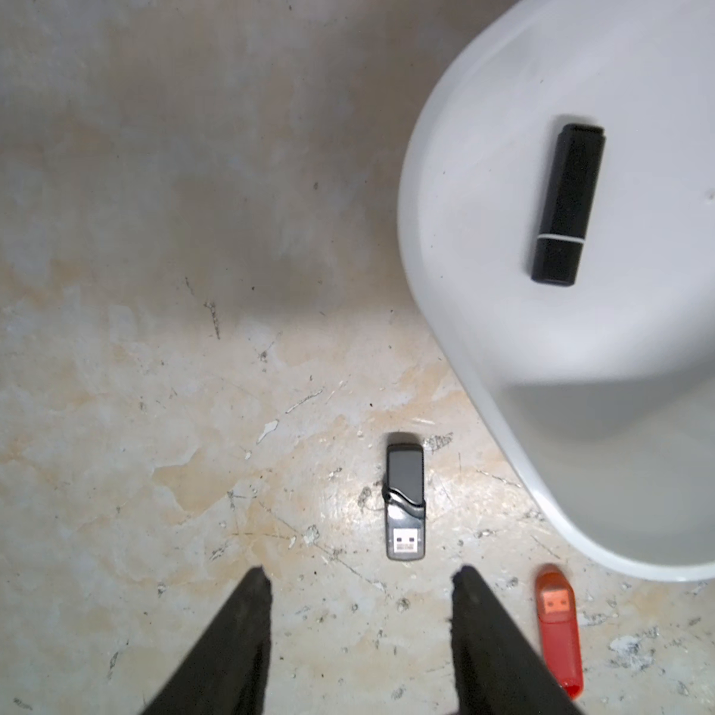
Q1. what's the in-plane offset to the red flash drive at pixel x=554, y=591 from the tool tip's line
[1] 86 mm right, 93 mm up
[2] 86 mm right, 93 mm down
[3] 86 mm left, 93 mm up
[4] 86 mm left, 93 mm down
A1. 2

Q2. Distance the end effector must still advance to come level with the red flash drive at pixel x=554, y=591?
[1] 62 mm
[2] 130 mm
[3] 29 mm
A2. 1

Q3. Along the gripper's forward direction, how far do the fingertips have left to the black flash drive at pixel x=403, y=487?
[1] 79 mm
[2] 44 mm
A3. 1

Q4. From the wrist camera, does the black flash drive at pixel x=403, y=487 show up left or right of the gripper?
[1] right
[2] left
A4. 1

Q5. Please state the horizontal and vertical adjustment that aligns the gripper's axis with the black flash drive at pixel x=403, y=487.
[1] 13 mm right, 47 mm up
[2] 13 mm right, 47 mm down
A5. 2

